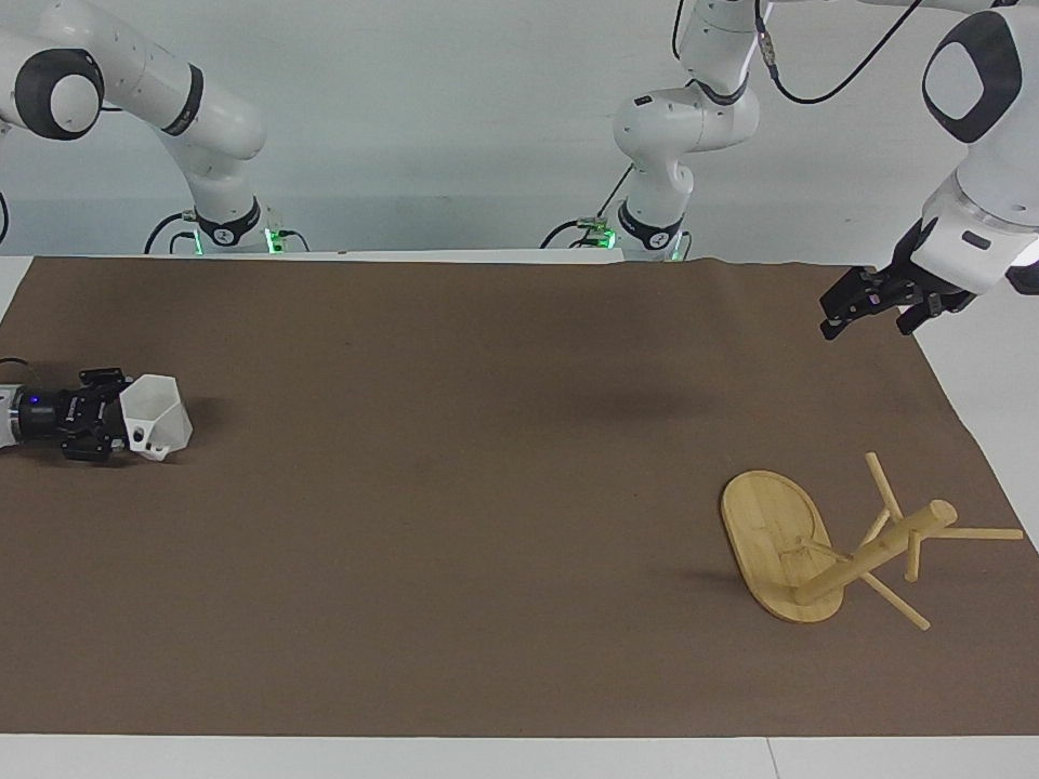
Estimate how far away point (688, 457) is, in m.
1.00
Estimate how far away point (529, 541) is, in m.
0.93
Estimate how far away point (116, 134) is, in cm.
169.0
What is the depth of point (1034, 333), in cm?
118.0
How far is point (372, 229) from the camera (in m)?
1.98
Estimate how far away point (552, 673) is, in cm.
82.5
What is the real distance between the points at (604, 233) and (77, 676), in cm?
120.8
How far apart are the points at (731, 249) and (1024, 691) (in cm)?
153.2
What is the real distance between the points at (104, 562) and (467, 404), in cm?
56.4
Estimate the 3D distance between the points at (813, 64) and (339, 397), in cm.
144.0
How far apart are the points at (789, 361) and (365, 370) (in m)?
0.71
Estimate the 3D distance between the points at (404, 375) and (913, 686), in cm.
79.7
